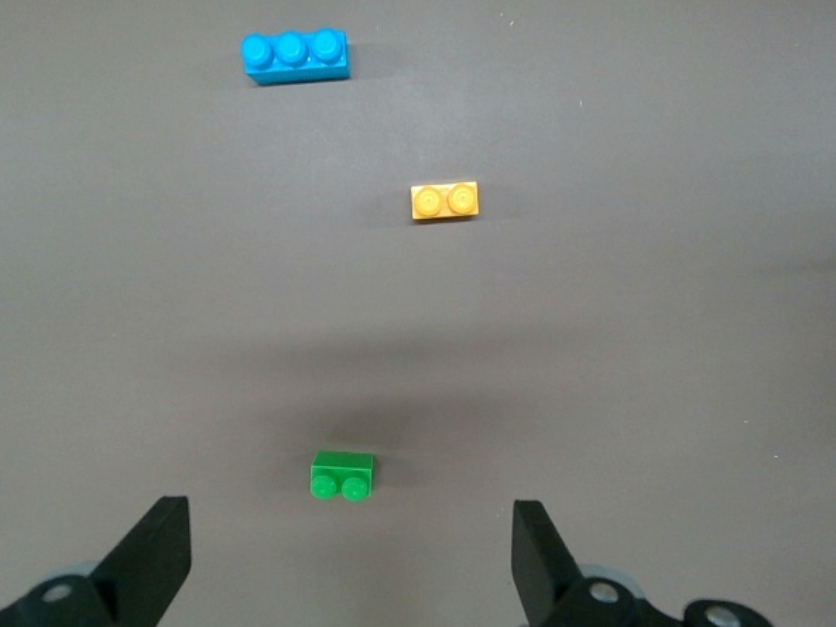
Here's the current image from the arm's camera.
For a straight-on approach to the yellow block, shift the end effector 2.9 in right and 5.1 in up.
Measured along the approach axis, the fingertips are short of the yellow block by 14.3 in.
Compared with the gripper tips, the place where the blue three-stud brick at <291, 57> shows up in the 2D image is higher.
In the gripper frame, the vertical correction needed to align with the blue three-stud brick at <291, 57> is 10.0 in up.
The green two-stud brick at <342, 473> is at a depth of 22.5 in.
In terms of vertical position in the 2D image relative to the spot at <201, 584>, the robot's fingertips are further up.
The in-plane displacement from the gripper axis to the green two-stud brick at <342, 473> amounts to 1.5 in left and 5.9 in down.
